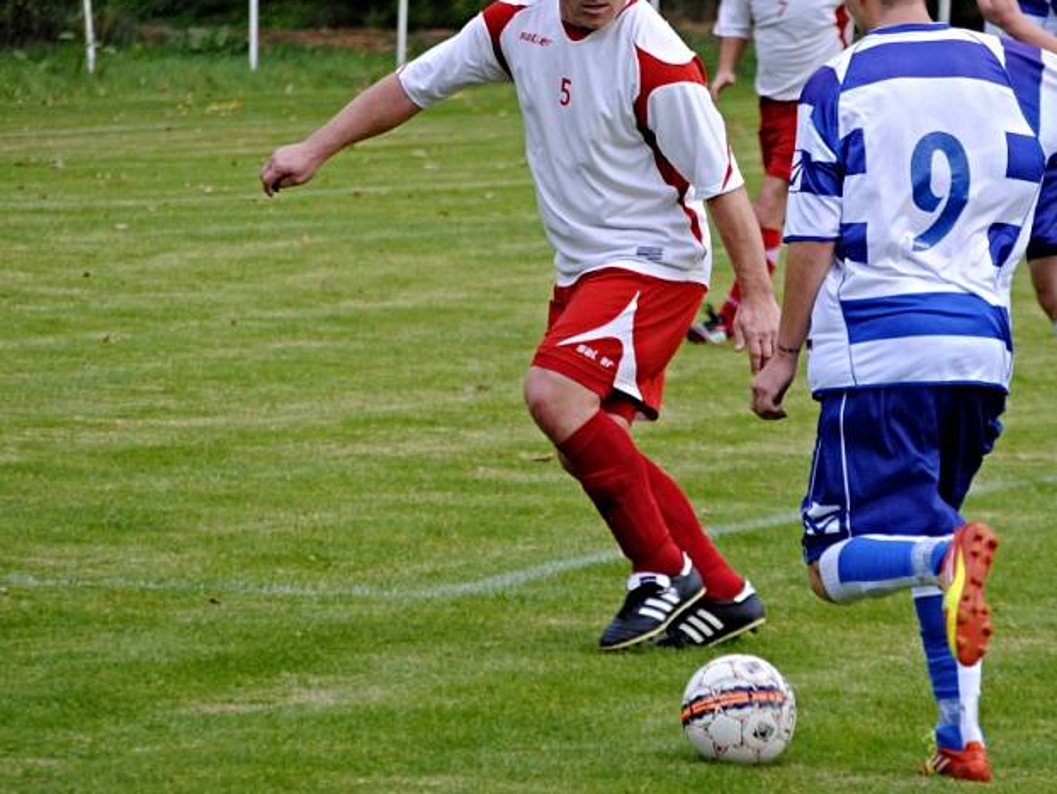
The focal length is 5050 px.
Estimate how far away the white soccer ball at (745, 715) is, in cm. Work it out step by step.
Endpoints: (680, 709), (796, 709)
True size ≈ 25.2 cm
Apparent size = 796 − 680 = 116 px
Distance from the camera = focal length × true size / apparent size = 5050 × 25.2 / 116 = 1097.1 cm
